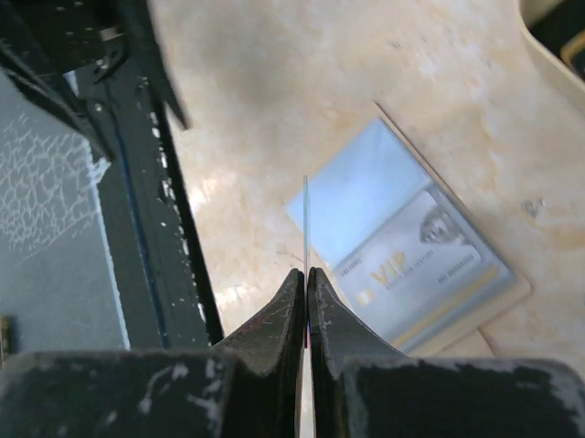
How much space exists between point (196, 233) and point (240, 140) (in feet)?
0.33

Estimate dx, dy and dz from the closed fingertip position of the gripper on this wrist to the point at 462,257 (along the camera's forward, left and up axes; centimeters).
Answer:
(7.0, -9.1, -0.1)

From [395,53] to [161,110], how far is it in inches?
9.96

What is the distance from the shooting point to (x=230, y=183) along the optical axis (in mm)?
355

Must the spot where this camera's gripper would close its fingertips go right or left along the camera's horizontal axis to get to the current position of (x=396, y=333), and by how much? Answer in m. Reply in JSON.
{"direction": "right", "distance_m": 0.059}

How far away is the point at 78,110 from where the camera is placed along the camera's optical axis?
0.23m

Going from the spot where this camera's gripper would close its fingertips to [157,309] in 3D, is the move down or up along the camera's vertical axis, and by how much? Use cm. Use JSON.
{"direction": "down", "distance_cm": 7.0}

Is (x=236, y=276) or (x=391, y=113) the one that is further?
(x=236, y=276)

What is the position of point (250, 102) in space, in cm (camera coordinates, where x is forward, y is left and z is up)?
(34.3, 3.5, 10.0)

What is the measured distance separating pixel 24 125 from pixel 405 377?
68.4 centimetres

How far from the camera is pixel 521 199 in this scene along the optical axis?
22.0 cm

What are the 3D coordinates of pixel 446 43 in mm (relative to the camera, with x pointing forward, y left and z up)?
(245, -98, 112)

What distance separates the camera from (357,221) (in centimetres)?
26.9

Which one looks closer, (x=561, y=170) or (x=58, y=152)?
(x=561, y=170)

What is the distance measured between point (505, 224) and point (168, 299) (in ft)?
1.03

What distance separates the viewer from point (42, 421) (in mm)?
31

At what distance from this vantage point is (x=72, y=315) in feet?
1.63

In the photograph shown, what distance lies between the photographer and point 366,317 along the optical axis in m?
0.25

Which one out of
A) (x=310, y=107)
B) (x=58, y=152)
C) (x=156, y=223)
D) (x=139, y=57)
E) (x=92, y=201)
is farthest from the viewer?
(x=58, y=152)

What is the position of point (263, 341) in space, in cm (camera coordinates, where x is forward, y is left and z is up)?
(8.1, 0.6, -2.5)

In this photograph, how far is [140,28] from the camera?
229mm

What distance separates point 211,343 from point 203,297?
4.3 centimetres

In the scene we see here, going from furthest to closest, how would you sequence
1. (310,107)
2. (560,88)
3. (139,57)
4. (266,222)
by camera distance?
(266,222) > (310,107) > (139,57) > (560,88)

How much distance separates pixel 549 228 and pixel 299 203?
17.2 cm

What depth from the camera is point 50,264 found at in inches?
20.87

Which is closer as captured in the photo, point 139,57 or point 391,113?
point 139,57

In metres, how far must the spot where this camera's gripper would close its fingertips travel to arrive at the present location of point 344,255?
0.13
